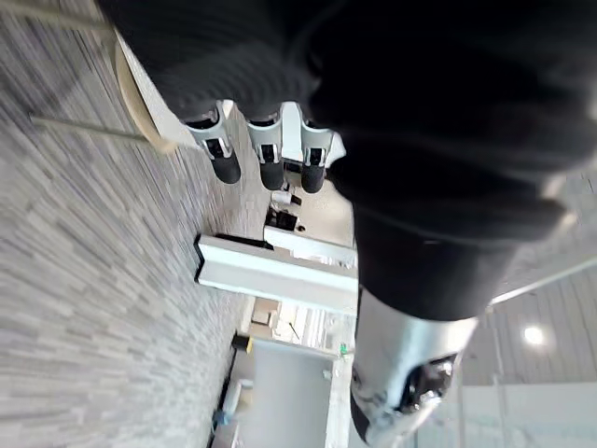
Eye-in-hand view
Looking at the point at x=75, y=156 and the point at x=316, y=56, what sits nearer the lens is the point at x=316, y=56.
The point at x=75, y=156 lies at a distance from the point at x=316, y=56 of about 50 inches.
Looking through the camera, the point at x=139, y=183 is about 60 inches away.
